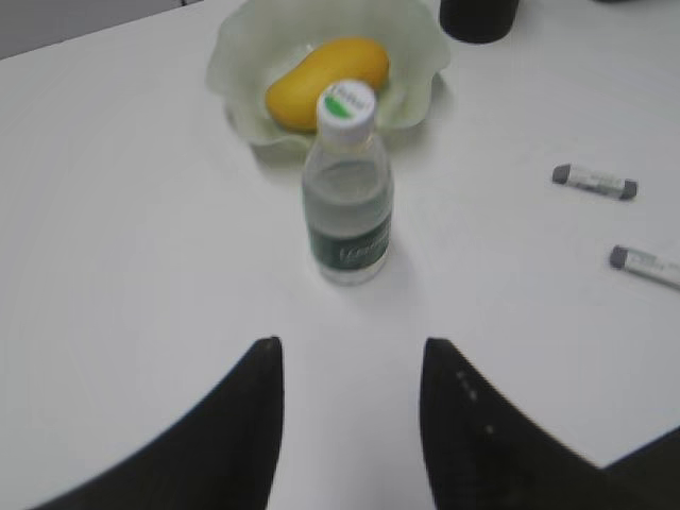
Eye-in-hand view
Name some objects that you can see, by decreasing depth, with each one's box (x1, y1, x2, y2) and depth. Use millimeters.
black cylindrical object: [440, 0, 518, 44]; 514 mm
white bowl: [207, 0, 450, 147]; 509 mm
yellow mango: [266, 37, 390, 131]; 449 mm
gray crayon: [552, 164, 638, 200]; 434 mm
gray crayon: [610, 245, 680, 290]; 399 mm
clear plastic bottle: [303, 80, 394, 285]; 306 mm

